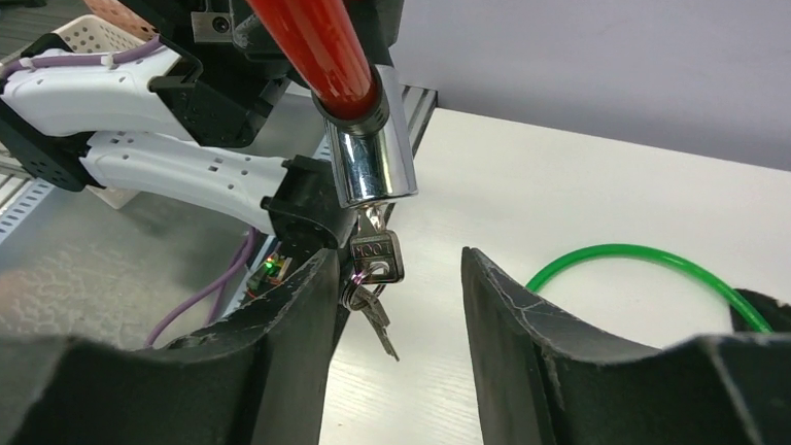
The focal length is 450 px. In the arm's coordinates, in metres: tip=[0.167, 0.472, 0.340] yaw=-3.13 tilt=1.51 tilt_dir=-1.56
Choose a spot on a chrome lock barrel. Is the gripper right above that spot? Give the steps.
Chrome lock barrel: at (370, 155)
Going straight down, the gripper lands at: (399, 256)
Error right in the picture ≈ -0.006 m
Error up in the picture ≈ 0.009 m
Picture right, in the arm's axes = (cos(yaw), sin(yaw)) = (cos(-3.13), sin(-3.13)) = (-1.000, -0.012)
Picture up, in the arm's axes = (-sin(yaw), cos(yaw)) = (0.012, -1.000)
Move = error right × picture right + error up × picture up = -0.006 × (-1.000, -0.012) + 0.009 × (0.012, -1.000) = (0.006, -0.009) m
Target = tip + move = (0.167, 0.472) + (0.006, -0.009) = (0.173, 0.463) m
Distance to move = √(0.006² + (-0.009)²) = 0.011 m
Lined up (within 0.02 m)? 0.011 < 0.02, so yes
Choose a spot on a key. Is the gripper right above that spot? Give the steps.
Key: at (375, 254)
Going straight down, the gripper lands at: (399, 256)
Error right in the picture ≈ -0.006 m
Error up in the picture ≈ -0.009 m
Picture right, in the arm's axes = (cos(yaw), sin(yaw)) = (cos(-3.13), sin(-3.13)) = (-1.000, -0.012)
Picture up, in the arm's axes = (-sin(yaw), cos(yaw)) = (0.012, -1.000)
Move = error right × picture right + error up × picture up = -0.006 × (-1.000, -0.012) + (-0.009) × (0.012, -1.000) = (0.006, 0.009) m
Target = tip + move = (0.167, 0.472) + (0.006, 0.009) = (0.173, 0.481) m
Distance to move = √(0.006² + 0.009²) = 0.011 m
Lined up (within 0.02 m)? 0.011 < 0.02, so yes
